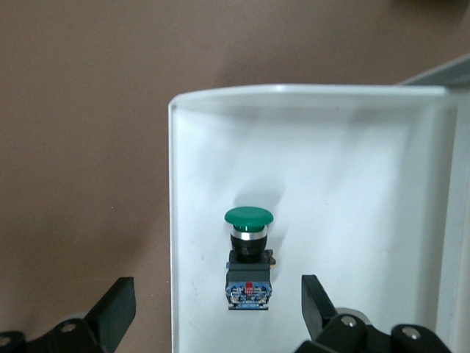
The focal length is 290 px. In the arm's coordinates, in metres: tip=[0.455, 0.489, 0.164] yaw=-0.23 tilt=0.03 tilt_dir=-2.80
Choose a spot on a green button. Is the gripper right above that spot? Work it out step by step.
Green button: at (249, 257)
Going straight down, the gripper lands at: (225, 234)
Error right in the image ≈ 0.020 m
Error up in the image ≈ -0.010 m
Image right, in the arm's axes = (cos(yaw), sin(yaw)) = (cos(-0.23), sin(-0.23)) = (0.974, -0.228)
Image up, in the arm's axes = (-sin(yaw), cos(yaw)) = (0.228, 0.974)
Move = error right × image right + error up × image up = 0.020 × (0.974, -0.228) + (-0.010) × (0.228, 0.974) = (0.017, -0.014) m
Goal = tip + move = (0.455, 0.489) + (0.017, -0.014) = (0.472, 0.475) m
Length of the move = √(0.017² + (-0.014)²) = 0.022 m
Lined up (within 0.02 m)? 0.022 ≥ 0.02, so no
